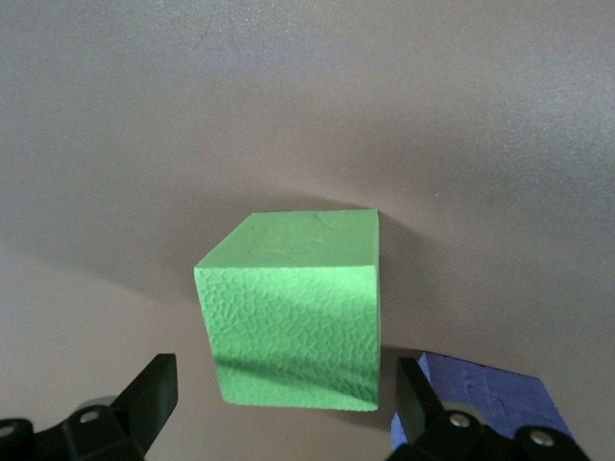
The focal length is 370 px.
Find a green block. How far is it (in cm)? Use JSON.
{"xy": [286, 287], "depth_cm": 12.1}
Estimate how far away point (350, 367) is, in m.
0.130
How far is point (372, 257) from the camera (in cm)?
12.1
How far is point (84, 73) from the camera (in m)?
0.162
